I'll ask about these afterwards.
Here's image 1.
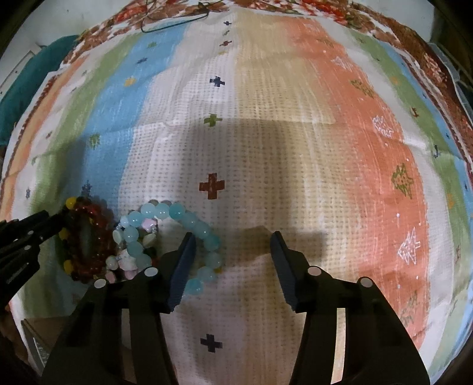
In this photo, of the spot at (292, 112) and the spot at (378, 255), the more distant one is the spot at (292, 112).
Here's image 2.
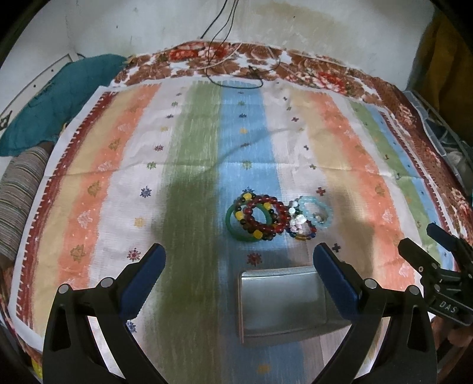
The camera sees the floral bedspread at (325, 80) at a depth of 62.9cm.
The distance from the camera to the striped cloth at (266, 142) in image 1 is 14.1cm.
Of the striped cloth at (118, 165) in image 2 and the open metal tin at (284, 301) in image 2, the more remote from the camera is the striped cloth.
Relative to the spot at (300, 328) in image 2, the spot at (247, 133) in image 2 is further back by 20.2cm.
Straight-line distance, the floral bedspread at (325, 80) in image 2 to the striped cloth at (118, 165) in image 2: 84.5cm.
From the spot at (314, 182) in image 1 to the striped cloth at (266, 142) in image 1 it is 5.0cm.
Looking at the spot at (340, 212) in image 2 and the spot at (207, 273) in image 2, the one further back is the spot at (340, 212) in image 2.
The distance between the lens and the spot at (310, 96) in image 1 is 16.0cm.
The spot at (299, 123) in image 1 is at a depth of 14.7cm.
